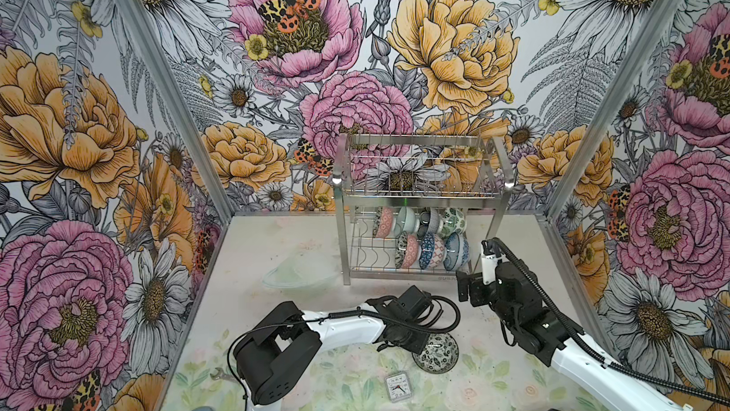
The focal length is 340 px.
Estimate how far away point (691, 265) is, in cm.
73.4
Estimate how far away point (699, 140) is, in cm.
71.4
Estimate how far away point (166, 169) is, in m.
0.905
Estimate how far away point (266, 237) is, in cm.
115.8
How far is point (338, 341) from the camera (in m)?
0.568
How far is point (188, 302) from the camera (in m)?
1.016
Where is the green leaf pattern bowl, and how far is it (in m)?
(451, 220), 1.137 m
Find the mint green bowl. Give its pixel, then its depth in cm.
(406, 220), 104.7 cm
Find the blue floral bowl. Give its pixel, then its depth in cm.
(457, 250), 97.3 cm
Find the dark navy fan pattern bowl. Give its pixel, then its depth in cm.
(429, 220), 104.8 cm
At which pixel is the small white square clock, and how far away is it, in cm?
(399, 387), 82.7 cm
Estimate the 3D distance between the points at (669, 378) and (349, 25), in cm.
112.2
